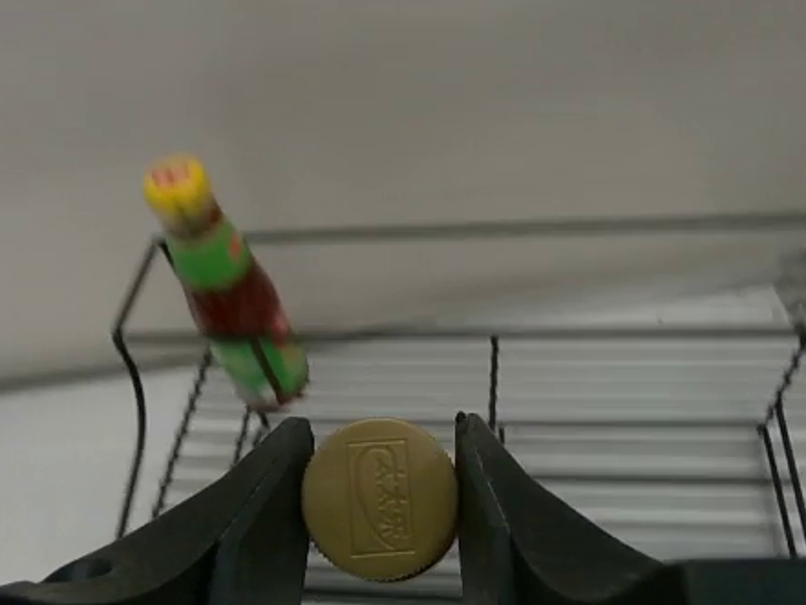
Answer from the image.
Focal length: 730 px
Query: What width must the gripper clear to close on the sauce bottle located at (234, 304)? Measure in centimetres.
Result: 4.3 centimetres
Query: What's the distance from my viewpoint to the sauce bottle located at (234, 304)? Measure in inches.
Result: 16.0 inches
